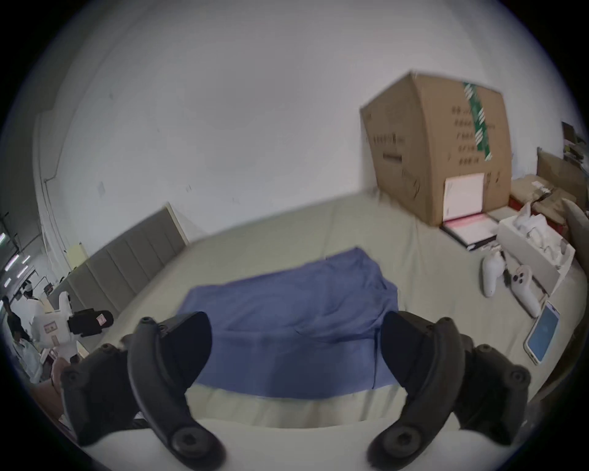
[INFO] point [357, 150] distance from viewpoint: 92.4 cm.
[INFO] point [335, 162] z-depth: 97.4 cm.
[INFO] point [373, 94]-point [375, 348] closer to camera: Point [375, 348].
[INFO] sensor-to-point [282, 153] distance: 97.6 cm.
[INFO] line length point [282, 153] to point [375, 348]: 103.0 cm.
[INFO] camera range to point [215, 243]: 106.3 cm.
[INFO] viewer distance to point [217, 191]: 111.4 cm.
